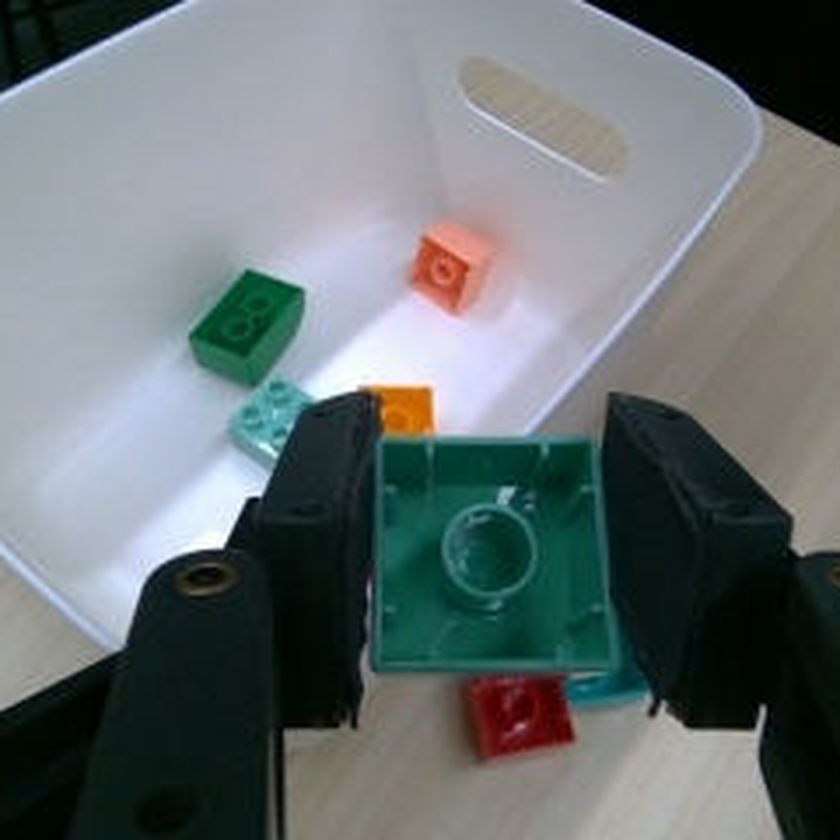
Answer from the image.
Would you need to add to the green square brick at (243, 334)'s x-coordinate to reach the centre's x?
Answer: yes
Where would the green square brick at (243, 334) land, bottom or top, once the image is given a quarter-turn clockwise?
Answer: top
